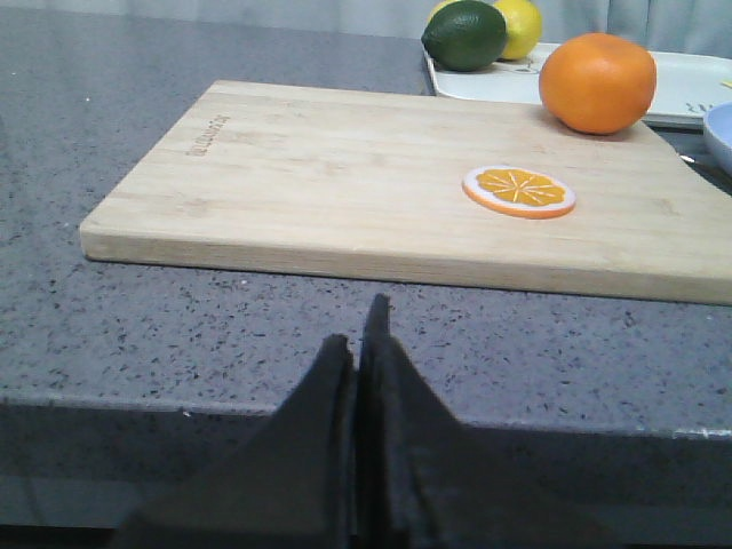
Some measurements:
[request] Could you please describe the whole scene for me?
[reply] A pale wooden board lies on a counter, with a flat citrus slice on it and a round orange object near its far right corner. Behind it are a white tray and some green and yellow fruit-like items, with part of a blue object at the right edge. A dark, blurry gripper reaches in from the bottom of the picture.
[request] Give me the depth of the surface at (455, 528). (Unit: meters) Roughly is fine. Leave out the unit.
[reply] 0.06
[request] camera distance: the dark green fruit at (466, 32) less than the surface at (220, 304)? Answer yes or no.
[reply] No
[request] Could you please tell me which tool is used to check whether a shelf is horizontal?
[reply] A spirit level.
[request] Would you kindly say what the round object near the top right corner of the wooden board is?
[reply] It is a round orange fruit, or a model of one.
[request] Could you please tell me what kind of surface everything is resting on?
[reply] A speckled grey stone-like countertop.
